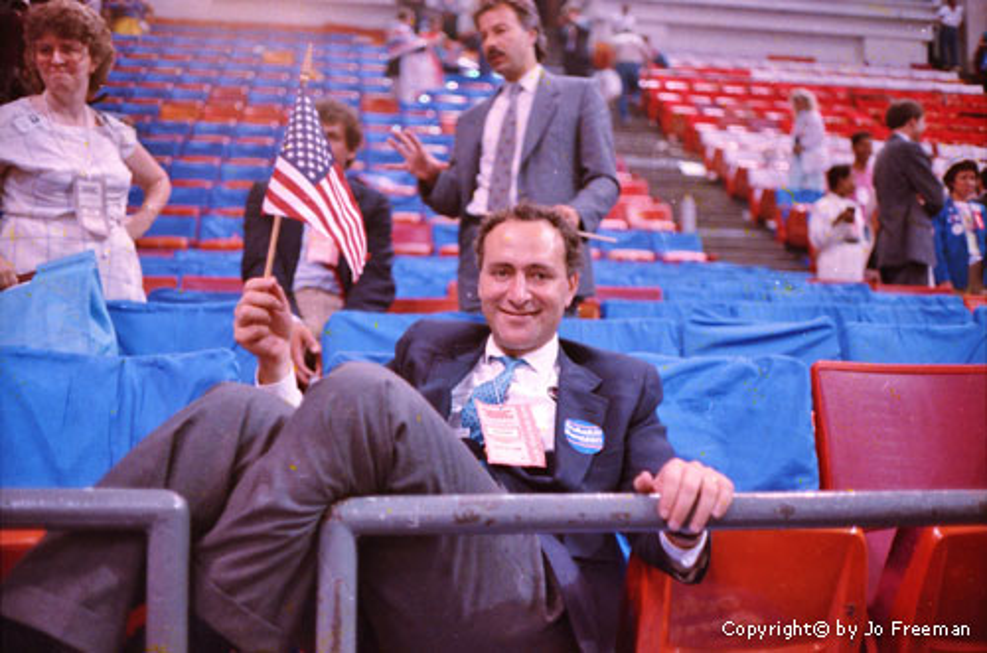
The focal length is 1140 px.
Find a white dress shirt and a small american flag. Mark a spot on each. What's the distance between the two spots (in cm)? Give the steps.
White dress shirt: pixel (520, 391), depth ≈ 178.2 cm
Small american flag: pixel (316, 186), depth ≈ 177.2 cm
Offset across the image ≈ 45.2 cm
Depth offset = 178.2 - 177.2 = 1.0 cm
Distance = sqrt(offset across the image^2 + depth offset^2) = sqrt(45.2^2 + 1.0^2) = 45.2 cm
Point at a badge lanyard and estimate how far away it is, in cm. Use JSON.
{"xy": [83, 182], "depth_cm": 213.2}
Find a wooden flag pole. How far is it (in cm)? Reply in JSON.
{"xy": [277, 217], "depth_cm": 164.4}
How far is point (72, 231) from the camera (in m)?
2.141
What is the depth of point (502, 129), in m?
2.529
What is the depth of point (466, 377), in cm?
181.4
